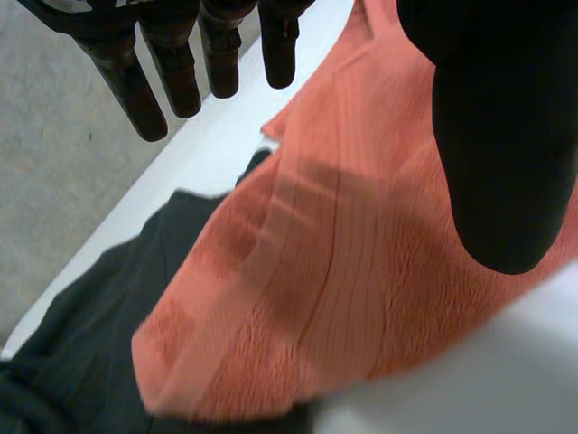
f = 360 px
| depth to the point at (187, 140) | 56.3cm. |
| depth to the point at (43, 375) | 27.0cm. |
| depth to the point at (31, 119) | 53.1cm. |
